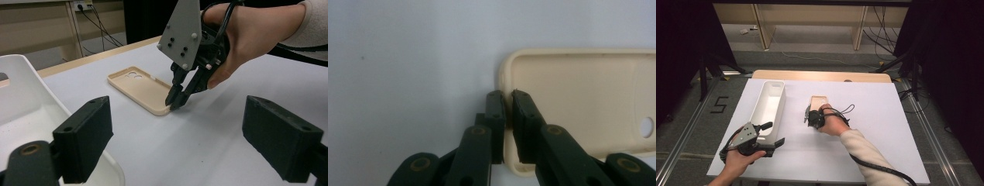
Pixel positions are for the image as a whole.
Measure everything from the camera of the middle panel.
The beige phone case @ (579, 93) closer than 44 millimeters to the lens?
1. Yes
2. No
2. No
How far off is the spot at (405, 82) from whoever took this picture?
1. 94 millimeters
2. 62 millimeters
1. 94 millimeters
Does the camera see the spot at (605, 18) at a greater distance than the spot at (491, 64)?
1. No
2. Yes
2. Yes
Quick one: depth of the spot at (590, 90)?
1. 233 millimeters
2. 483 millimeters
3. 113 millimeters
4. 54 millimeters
3. 113 millimeters
